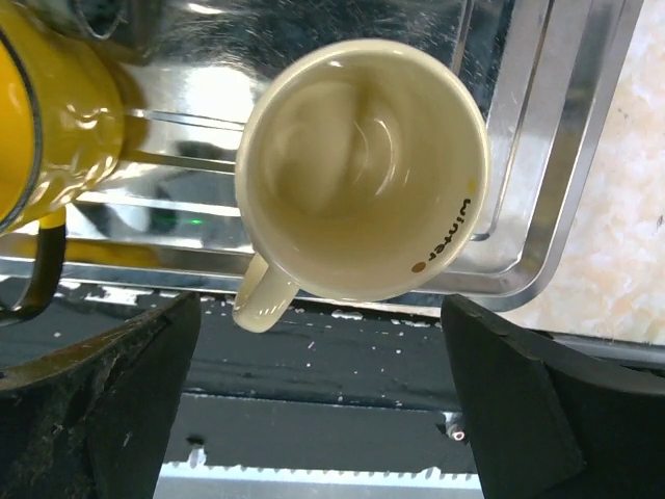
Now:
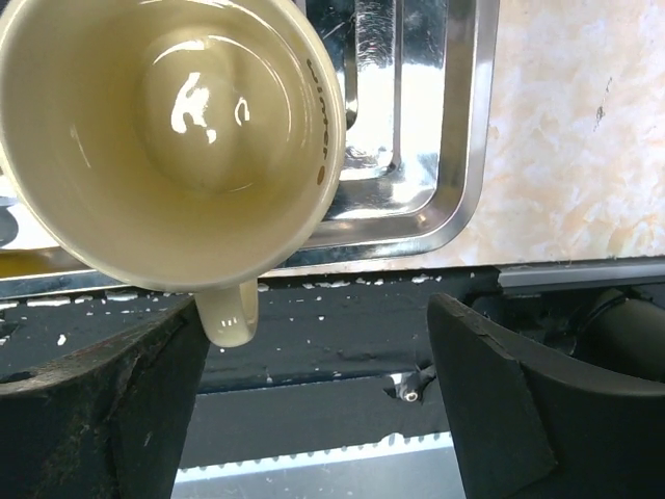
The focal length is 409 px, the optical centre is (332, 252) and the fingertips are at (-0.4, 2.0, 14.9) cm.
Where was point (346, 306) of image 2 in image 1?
[421, 344]
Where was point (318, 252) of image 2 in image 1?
[417, 296]
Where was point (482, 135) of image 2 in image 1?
[569, 220]
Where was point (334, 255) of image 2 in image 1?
[428, 300]
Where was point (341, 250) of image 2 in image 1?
[435, 296]
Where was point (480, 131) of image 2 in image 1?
[568, 216]
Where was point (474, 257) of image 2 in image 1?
[534, 321]
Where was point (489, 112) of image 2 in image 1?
[578, 203]
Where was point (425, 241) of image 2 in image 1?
[503, 301]
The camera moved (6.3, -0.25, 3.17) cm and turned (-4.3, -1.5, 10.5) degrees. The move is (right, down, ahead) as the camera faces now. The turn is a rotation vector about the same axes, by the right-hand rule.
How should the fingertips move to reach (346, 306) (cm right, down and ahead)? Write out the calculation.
Match in image 1: (421, 344)
Lens distortion: small
With the camera's turn undone = (421, 344) rotated by (4.3, 1.5, -10.5) degrees = (443, 294)
Disparity in x = 443 - 346 = 97 px
Pixels from centre = 443 - 332 = 111 px
Depth = (focal length * move right - pixels from centre * move ahead) / disparity = (409 * 6.3 - 111 * 3.17) / 97 = (2576.7 - 351.87) / 97 = 2224.83 / 97 = 22.9 cm
Right of the camera = (x - centre x) * depth / focal length = (346 - 332) * 22.9 / 409 = 0.8 cm
Down from the camera = (y - centre y) * depth / focal length = (306 - 252) * 22.9 / 409 = 3.0 cm
From the fingertips = (right, down, depth) - fingertips = (0.8, 3.0, 22.9) - (-0.4, 2.0, 14.9) = (1.2, 1.0, 8.0) cm
Between the fingers? no
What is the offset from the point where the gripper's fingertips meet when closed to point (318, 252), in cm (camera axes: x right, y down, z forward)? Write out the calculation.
Match in image 1: (417, 296)
Lens distortion: small
With the camera's turn undone = (417, 296) rotated by (4.3, 1.5, -10.5) degrees = (432, 248)
Disparity in x = 432 - 318 = 114 px
Pixels from centre = 432 - 332 = 100 px
Depth = (focal length * move right - pixels from centre * move ahead) / disparity = (409 * 6.3 - 100 * 3.17) / 114 = (2576.7 - 317) / 114 = 2259.7 / 114 = 19.8 cm
Right of the camera = (x - centre x) * depth / focal length = (318 - 332) * 19.8 / 409 = -0.7 cm
Down from the camera = (y - centre y) * depth / focal length = (252 - 252) * 19.8 / 409 = 0.0 cm
From the fingertips = (right, down, depth) - fingertips = (-0.7, 0.0, 19.8) - (-0.4, 2.0, 14.9) = (-0.3, -2.0, 4.9) cm
Between the fingers? no
